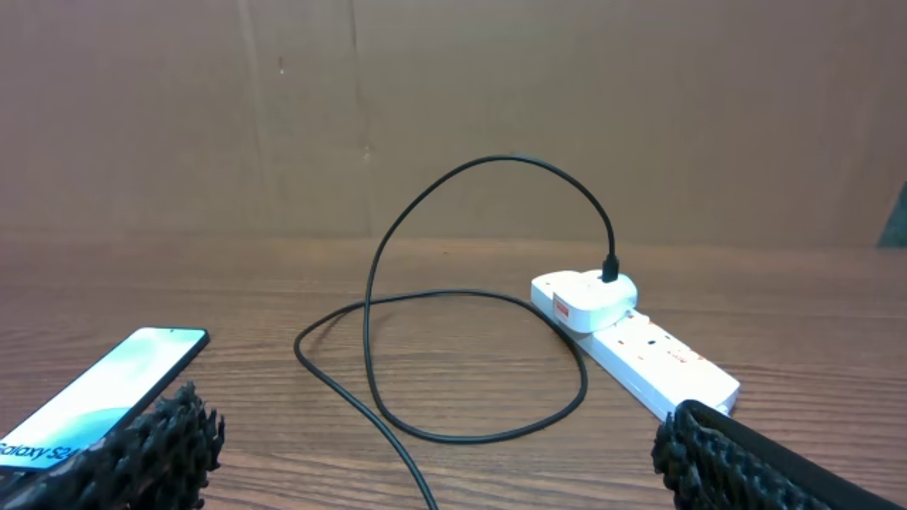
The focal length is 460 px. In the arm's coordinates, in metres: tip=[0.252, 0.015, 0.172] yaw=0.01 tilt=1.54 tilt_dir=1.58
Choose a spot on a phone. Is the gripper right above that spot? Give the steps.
Phone: at (95, 405)
Spot straight below the gripper: below the picture
Error right in the picture ≈ -0.277 m
Error up in the picture ≈ 0.190 m
Picture right, in the arm's axes = (cos(yaw), sin(yaw)) = (cos(0.01), sin(0.01)) = (1.000, 0.010)
Picture up, in the arm's axes = (-sin(yaw), cos(yaw)) = (-0.010, 1.000)
Move = error right × picture right + error up × picture up = -0.277 × (1.000, 0.010) + 0.190 × (-0.010, 1.000) = (-0.279, 0.187) m
New position = tip + move = (0.252, 0.015) + (-0.279, 0.187) = (-0.027, 0.202) m
Length of the move = √((-0.279)² + 0.187²) = 0.336 m
Lined up (within 0.02 m)? 0.336 ≥ 0.02, so no
